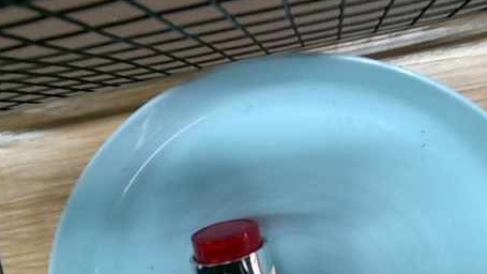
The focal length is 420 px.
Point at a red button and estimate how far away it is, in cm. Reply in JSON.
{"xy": [227, 241], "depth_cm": 13.4}
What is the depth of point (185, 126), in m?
0.15
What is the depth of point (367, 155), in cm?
14.8
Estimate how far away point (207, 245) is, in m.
0.14
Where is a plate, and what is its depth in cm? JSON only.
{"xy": [396, 200], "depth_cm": 15.0}
